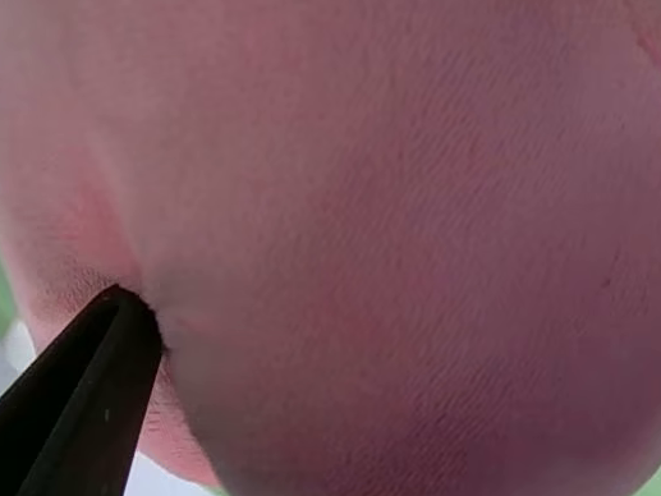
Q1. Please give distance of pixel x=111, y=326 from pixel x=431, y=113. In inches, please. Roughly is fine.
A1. 2 in.

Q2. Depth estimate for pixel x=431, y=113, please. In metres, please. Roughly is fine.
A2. 0.09 m.

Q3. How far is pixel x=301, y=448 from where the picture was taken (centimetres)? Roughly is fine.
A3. 11 cm.

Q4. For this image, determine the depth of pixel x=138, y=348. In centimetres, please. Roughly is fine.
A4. 11 cm.

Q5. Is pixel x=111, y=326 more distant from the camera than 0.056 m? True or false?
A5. True.

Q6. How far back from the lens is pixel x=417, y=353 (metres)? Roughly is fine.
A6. 0.10 m.

